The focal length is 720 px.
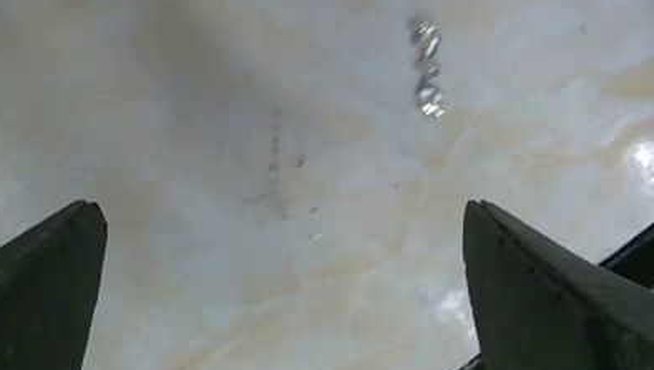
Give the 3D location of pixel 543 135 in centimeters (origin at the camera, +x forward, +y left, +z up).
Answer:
(21.1, -6.2, 1.5)

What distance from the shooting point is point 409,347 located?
233 mm

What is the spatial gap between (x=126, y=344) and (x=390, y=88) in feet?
0.353

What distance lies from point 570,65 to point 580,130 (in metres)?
0.020

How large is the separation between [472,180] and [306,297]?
0.060 metres

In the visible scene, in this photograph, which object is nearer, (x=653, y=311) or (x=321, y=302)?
(x=653, y=311)

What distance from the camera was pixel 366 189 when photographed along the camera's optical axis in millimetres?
207

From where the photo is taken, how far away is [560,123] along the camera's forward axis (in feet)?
0.689

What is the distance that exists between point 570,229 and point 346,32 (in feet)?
0.315

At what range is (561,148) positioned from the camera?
0.702 feet

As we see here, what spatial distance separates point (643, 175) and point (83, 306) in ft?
0.554

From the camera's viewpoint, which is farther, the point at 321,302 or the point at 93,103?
the point at 321,302

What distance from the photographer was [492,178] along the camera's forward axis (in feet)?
0.700

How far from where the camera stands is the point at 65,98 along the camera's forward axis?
179mm

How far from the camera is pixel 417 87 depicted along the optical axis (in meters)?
0.197

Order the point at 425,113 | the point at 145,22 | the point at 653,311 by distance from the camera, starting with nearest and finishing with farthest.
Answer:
the point at 653,311 < the point at 145,22 < the point at 425,113

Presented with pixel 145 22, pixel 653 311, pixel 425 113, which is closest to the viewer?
pixel 653 311

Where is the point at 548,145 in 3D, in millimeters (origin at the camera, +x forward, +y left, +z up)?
(212, -64, 12)

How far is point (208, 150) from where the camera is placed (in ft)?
0.632

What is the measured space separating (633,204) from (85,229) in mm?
168

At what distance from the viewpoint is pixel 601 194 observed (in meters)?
0.223

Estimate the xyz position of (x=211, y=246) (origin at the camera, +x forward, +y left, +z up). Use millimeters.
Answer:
(205, 33, -17)

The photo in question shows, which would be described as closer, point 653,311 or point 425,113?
point 653,311
